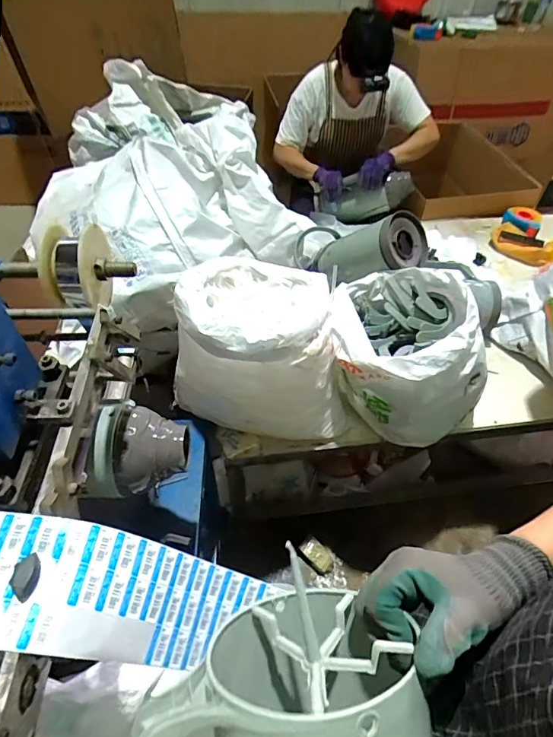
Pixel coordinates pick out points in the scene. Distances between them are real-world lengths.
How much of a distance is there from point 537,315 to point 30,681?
1395 millimetres

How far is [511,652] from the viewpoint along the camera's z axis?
272 mm

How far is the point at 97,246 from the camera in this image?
27.00 inches

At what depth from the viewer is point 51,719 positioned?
1.986ft

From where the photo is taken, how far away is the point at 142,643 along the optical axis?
0.44 metres

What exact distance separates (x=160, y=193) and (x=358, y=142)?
1242mm

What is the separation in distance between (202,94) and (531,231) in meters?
1.52

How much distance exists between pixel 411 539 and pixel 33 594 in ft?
4.85

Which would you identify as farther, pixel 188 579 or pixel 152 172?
pixel 152 172

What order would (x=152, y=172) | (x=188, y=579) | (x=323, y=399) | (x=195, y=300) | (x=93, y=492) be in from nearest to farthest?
(x=188, y=579)
(x=93, y=492)
(x=195, y=300)
(x=323, y=399)
(x=152, y=172)

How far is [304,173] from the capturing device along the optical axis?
1.83 metres

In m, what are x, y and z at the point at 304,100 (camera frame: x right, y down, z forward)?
(0.112, -1.060, 1.742)

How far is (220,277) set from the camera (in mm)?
1087

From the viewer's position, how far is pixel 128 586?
43.2cm

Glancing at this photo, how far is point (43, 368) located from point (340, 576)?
3.818 feet

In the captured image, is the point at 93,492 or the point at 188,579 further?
the point at 93,492

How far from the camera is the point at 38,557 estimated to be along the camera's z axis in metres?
0.40

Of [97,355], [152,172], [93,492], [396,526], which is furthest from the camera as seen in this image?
[396,526]

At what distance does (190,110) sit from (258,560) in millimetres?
1973

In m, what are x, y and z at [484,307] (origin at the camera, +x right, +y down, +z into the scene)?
(0.635, -0.185, 1.336)

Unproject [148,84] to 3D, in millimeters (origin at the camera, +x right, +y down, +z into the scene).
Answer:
(-466, -1037, 1613)

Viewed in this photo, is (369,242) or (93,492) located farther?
(369,242)

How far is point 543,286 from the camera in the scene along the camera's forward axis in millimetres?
1302
